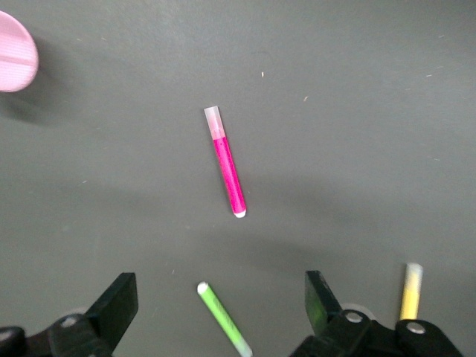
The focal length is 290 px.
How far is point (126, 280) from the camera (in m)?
0.139
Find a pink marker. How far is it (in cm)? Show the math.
Location: (212, 113)
Endpoints: (210, 107), (241, 216)
Size in pixels = √((241 - 210)² + (216 - 107)²) = 113 px
Real size ≈ 13.3 cm
Distance = focal length · real size / size in pixels = 290 · 13.3 / 113 = 34.1 cm
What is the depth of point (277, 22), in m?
0.299
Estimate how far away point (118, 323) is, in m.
0.129
